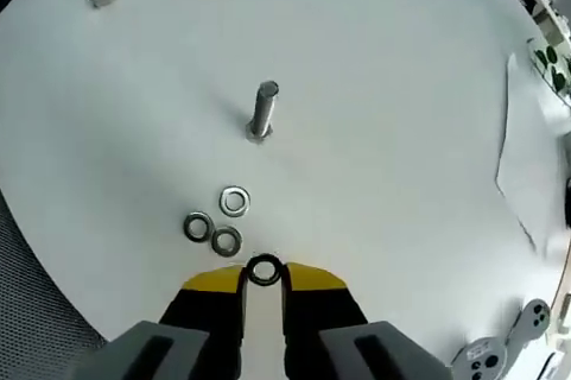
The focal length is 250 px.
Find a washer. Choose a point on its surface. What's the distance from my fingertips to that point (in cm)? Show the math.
Where the fingertips would meet: pixel (274, 258), depth ≈ 12.8 cm
Washer: pixel (232, 190), depth ≈ 15.7 cm
Ahead = object depth − fingertip depth = 15.7 − 12.8 = 2.9 cm
Right of the fingertips ≈ -2.5 cm
Down from the fingertips ≈ -3.4 cm
Total distance = √(ahead² + right² + down²) = √(2.9² + (-2.5)² + (-3.4)²) = 5.1 cm
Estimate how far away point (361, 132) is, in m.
0.172
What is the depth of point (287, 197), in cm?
15.9
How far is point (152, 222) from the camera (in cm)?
15.0
